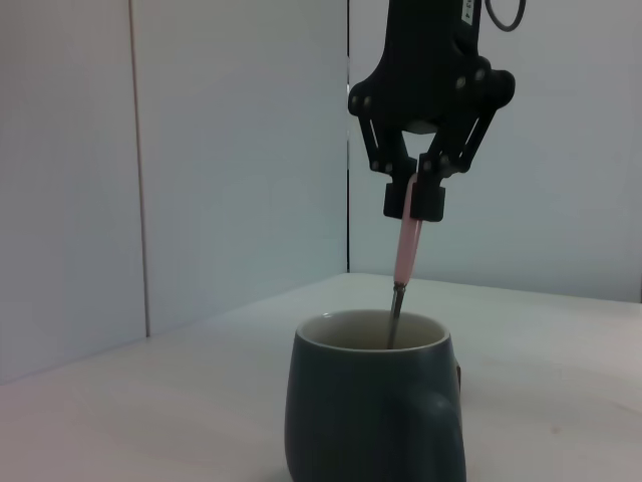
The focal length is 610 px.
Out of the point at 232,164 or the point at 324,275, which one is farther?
the point at 324,275

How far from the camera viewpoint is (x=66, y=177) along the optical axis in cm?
52.9

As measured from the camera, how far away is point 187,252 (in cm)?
65.9

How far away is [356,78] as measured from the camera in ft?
3.039

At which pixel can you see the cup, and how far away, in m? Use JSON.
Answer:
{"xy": [371, 412], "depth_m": 0.267}

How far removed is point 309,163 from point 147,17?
320 mm

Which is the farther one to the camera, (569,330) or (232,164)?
(232,164)

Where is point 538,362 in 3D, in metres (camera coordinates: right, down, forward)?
(0.197, 0.104, 0.541)

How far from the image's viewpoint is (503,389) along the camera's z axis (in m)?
0.477

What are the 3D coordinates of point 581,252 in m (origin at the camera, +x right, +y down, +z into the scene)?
(0.351, 0.012, 0.811)

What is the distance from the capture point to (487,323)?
0.663m

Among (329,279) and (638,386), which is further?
(329,279)

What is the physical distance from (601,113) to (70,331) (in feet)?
2.190

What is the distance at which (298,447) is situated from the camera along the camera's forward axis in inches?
11.40

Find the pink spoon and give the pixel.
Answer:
[408,246]

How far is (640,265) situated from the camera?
78.4 centimetres

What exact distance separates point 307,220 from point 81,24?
1.348 feet

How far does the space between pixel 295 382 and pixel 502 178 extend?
63.2 centimetres

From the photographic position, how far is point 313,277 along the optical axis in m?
0.885
